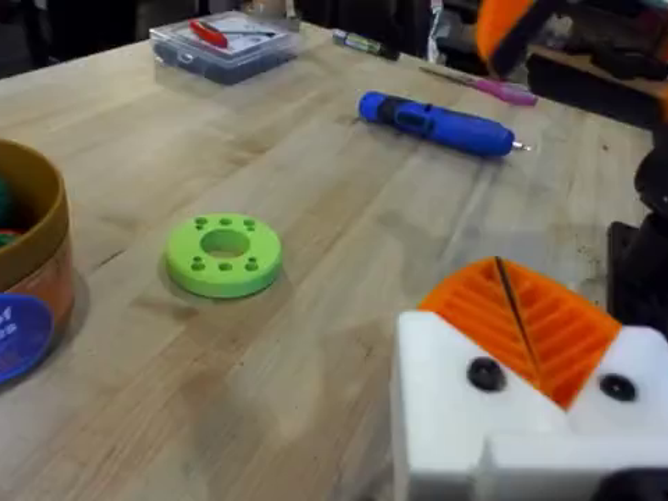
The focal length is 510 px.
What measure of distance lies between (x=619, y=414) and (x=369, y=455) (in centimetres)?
22.0

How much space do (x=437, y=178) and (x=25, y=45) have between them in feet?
9.09

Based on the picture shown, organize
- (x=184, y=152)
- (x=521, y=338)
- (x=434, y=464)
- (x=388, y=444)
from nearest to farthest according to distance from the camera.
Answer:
(x=434, y=464)
(x=521, y=338)
(x=388, y=444)
(x=184, y=152)

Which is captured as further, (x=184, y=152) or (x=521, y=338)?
(x=184, y=152)

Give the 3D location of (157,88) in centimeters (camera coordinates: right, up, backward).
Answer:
(-22.2, 20.6, -66.6)

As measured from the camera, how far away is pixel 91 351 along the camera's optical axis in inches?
13.12

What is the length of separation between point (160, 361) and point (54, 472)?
8.3 centimetres

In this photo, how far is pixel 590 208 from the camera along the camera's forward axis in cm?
58.5

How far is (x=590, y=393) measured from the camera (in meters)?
0.11

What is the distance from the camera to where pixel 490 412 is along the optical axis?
0.330ft

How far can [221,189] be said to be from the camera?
0.50 m

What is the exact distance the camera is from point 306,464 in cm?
29.0

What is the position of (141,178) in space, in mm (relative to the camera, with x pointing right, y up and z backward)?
(-181, 68, -496)

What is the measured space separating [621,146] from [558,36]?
1.25 meters

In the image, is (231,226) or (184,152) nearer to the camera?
(231,226)

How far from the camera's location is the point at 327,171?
561 mm

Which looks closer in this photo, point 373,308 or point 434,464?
point 434,464

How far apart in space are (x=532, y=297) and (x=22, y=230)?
32.5cm

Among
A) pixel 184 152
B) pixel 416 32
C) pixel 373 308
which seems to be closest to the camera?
pixel 373 308

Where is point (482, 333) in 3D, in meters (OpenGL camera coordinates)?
(0.038, -0.021, -0.126)

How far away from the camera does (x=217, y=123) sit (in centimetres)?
61.4

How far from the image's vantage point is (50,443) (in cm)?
28.2
